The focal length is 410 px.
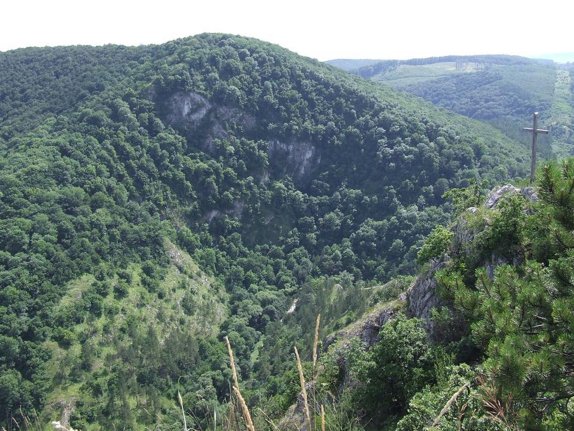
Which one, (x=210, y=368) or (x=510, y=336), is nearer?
(x=510, y=336)

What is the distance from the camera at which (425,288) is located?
2536cm

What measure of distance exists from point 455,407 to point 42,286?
6403cm

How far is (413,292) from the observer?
2775cm

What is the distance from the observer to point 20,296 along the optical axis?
2236 inches

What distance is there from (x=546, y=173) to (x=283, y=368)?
6135 cm

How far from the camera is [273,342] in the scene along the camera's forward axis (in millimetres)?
72735

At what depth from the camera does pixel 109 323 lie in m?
62.8

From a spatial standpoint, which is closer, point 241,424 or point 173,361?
point 241,424

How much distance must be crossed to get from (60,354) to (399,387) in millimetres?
53671

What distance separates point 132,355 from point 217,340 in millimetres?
15963

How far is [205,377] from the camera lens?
61235 mm

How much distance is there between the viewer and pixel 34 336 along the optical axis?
5539 centimetres

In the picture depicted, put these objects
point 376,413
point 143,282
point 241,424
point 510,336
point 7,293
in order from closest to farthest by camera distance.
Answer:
point 510,336 → point 241,424 → point 376,413 → point 7,293 → point 143,282

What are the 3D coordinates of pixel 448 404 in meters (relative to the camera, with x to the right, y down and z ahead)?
(1.43, 1.67, 3.61)

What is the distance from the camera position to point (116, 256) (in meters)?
72.7

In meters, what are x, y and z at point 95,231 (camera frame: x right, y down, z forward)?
(-34.02, 2.83, 71.87)

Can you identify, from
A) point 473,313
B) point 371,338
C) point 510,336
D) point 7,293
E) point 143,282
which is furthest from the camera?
point 143,282

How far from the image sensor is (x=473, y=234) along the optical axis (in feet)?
77.1

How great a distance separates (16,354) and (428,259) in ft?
175

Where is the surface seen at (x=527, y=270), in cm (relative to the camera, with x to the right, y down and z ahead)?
(640, 146, 1087)

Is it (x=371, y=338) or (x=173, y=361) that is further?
(x=173, y=361)

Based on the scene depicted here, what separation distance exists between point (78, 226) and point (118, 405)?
32.0 m
